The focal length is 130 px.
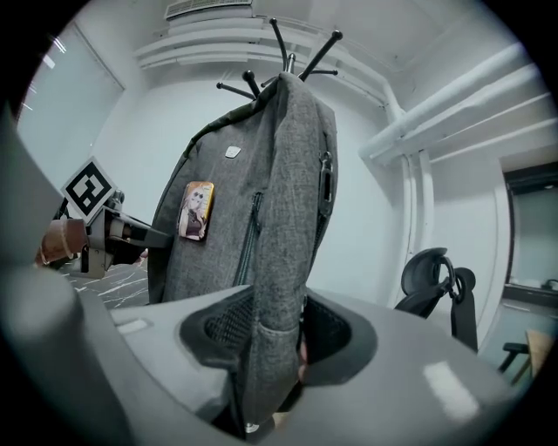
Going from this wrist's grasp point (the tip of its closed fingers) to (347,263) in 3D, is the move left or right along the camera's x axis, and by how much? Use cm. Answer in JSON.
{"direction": "right", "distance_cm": 61.0}

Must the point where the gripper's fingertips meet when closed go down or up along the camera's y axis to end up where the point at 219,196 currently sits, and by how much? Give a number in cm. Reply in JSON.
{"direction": "up", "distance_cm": 8.4}

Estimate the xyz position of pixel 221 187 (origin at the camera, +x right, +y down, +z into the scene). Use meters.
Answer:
(-0.074, -0.043, 0.159)

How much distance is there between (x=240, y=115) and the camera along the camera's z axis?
178mm

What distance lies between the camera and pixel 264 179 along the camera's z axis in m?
0.145

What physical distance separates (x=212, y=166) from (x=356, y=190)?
128.5 cm

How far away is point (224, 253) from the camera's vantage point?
0.438ft

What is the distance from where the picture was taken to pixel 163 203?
18.8 cm

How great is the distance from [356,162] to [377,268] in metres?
1.109

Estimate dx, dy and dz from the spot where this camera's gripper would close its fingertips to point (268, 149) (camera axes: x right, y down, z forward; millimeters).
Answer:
(-6, -139, 40)

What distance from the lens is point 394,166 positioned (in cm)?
119.9

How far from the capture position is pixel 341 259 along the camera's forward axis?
105.8cm

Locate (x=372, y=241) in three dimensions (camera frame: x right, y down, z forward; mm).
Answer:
(919, 206, 1135)

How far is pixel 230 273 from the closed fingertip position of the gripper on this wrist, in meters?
0.053

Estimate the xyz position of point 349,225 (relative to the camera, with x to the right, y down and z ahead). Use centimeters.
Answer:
(62.0, 3.8, 109.4)

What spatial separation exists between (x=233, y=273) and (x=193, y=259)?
58 millimetres

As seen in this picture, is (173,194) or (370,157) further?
(370,157)

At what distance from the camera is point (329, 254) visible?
104.0 cm

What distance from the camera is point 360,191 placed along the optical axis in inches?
45.06

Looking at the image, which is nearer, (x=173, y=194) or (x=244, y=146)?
(x=244, y=146)

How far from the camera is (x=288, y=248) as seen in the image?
90mm

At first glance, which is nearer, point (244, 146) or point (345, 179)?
point (244, 146)

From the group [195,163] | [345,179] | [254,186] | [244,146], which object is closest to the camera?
[254,186]

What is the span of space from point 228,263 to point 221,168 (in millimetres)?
127

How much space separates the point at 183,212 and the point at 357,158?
59.84 inches

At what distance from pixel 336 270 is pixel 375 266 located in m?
0.485

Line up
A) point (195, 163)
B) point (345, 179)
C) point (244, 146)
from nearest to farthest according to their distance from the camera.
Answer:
point (244, 146) < point (195, 163) < point (345, 179)
